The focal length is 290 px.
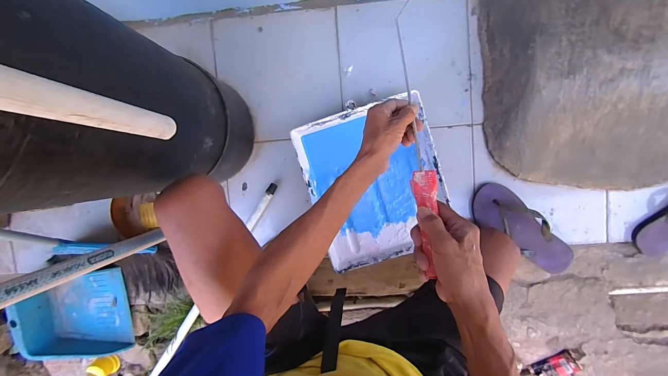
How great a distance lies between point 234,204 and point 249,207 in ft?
0.124

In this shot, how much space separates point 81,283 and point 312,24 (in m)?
0.887

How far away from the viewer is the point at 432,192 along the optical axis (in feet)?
1.264

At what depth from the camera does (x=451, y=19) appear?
662mm

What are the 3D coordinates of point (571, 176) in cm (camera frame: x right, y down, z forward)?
(54.2, -2.6, 65.9)

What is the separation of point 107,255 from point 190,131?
0.219 meters

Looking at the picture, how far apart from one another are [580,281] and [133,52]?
0.984 m

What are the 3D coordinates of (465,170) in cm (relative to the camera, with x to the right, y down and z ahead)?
(31.8, -4.2, 69.8)

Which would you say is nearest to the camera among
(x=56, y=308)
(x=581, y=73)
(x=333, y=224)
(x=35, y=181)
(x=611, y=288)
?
(x=35, y=181)

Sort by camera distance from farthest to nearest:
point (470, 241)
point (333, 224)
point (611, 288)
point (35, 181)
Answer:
point (611, 288) → point (333, 224) → point (470, 241) → point (35, 181)

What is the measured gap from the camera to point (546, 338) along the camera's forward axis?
0.720m

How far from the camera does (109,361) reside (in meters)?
0.815

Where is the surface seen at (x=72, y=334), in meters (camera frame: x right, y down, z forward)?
(-0.730, 0.408, 0.808)

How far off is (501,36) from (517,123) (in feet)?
0.635

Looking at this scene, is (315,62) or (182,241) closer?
(182,241)

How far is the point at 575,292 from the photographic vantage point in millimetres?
707

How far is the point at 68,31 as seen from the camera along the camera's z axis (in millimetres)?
256

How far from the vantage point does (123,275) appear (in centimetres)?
74.8

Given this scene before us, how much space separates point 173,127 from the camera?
1.035 ft

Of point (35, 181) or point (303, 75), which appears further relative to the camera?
point (303, 75)

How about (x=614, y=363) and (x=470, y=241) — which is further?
(x=614, y=363)

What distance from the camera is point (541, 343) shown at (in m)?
0.725

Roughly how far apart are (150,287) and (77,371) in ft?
1.305
